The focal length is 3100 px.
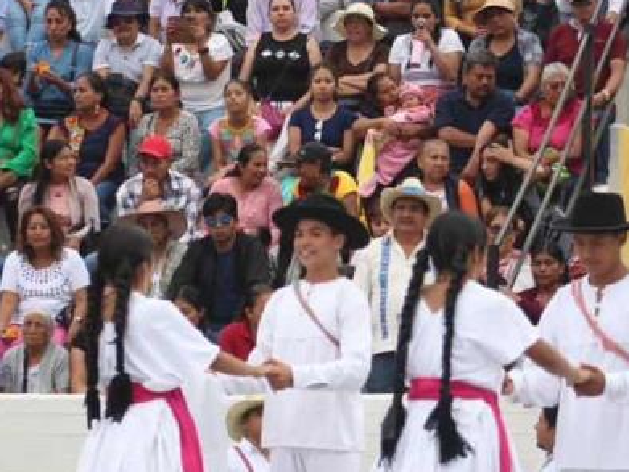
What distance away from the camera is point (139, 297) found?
12862 millimetres

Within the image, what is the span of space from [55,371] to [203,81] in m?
4.11

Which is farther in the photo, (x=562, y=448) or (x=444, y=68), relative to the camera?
(x=444, y=68)

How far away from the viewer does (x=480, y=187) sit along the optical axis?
20.3 meters

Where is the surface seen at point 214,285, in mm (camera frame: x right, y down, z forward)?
(-615, 308, 19111)

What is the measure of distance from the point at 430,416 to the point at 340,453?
123 centimetres

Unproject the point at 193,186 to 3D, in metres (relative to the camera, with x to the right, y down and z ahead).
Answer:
(-0.80, -0.33, 20.50)

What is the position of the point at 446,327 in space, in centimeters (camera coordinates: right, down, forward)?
(52, 36, 1218)

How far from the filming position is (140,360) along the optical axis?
12.8m

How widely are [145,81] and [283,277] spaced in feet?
10.5

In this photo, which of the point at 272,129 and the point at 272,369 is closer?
the point at 272,369

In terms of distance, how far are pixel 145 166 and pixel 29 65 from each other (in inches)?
108

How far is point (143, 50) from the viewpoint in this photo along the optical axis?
890 inches

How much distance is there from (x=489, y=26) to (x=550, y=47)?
1.47 feet

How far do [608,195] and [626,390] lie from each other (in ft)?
2.73

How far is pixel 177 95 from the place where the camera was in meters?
21.6

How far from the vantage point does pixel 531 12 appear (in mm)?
22647

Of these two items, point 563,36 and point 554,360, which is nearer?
point 554,360

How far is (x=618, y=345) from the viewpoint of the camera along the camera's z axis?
1265cm

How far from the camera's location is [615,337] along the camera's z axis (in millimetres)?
12667

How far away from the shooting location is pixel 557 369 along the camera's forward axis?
12.2 m
